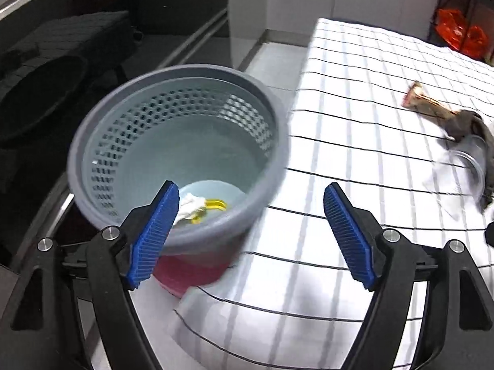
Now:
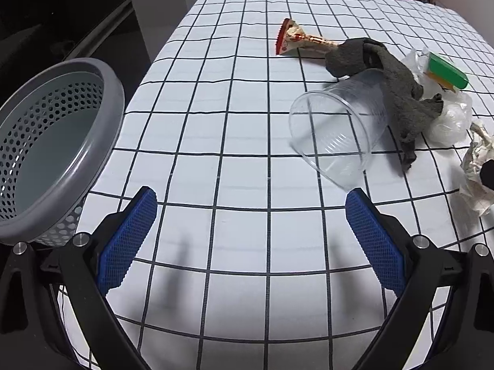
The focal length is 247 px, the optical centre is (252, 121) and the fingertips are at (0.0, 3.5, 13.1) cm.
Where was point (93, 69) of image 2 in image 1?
[241, 82]
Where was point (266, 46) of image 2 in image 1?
[392, 97]
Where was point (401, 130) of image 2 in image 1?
[491, 183]
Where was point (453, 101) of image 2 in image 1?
out of view
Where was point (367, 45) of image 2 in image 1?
[475, 117]
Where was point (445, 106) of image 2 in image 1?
out of view
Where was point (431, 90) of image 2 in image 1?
out of view
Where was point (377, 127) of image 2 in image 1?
[471, 177]
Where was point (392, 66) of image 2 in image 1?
[489, 137]
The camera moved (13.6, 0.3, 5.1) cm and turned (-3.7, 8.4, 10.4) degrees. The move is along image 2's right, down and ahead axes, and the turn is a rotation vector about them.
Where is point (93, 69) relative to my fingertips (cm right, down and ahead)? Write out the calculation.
In image 1: (241, 82)
Lens distortion: too large to triangulate
Depth: about 26.4 cm
Right of the camera: about -20.3 cm
Down from the camera: about -6.7 cm
From the fingertips = (right, down, depth) - fingertips = (-20.3, -6.7, 26.4) - (0.0, 3.5, 13.1) = (-20.3, -10.2, 13.3) cm
Between the fingers? no
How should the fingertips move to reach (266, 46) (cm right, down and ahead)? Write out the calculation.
In image 1: (392, 97)
Lens distortion: too large to triangulate
Depth: about 30.8 cm
Right of the camera: about 1.9 cm
Down from the camera: about -9.8 cm
From the fingertips = (right, down, depth) - fingertips = (1.9, -9.8, 30.8) - (0.0, 3.5, 13.1) = (1.9, -13.3, 17.7) cm
Between the fingers? no
